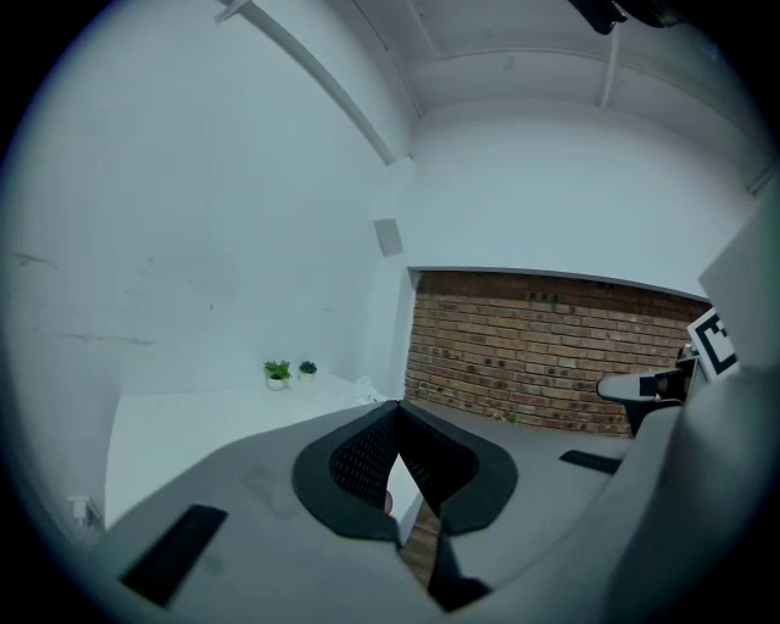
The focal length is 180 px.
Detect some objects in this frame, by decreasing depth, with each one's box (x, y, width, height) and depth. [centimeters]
green potted plant: [299, 361, 18, 22]; 63.5 cm
green potted plant: [264, 361, 27, 30]; 52.3 cm

